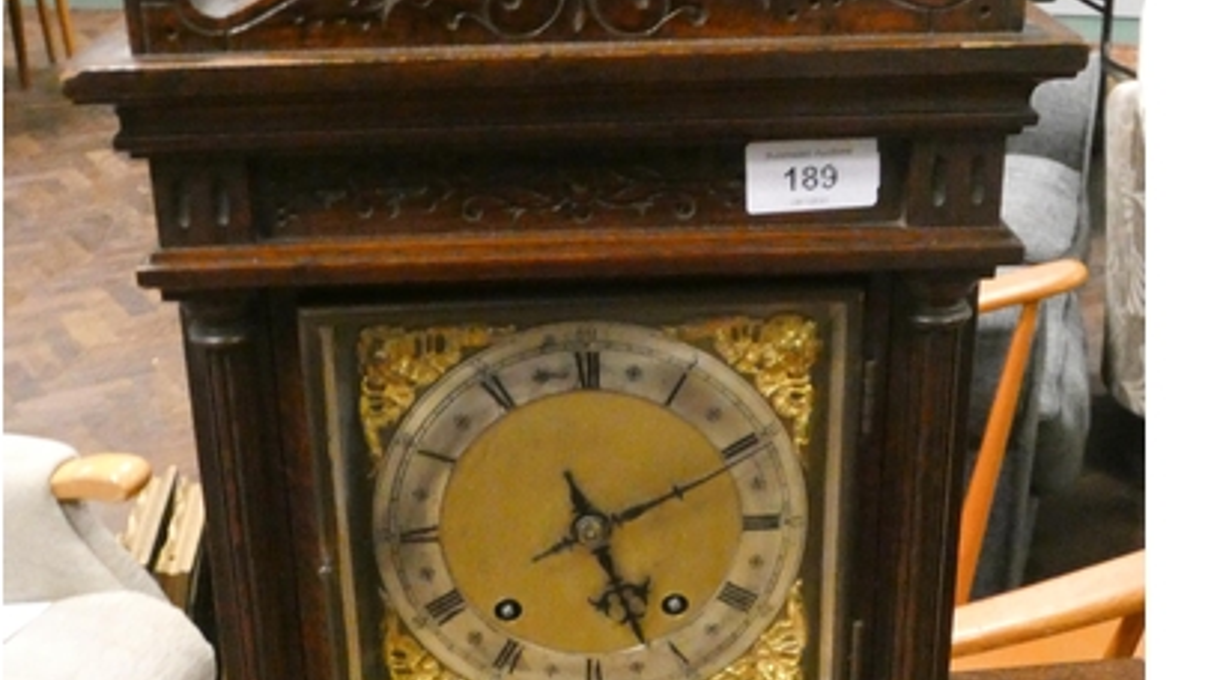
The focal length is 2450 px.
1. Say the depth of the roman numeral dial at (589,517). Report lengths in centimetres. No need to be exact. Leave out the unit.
88
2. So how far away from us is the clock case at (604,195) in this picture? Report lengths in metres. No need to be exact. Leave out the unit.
0.82
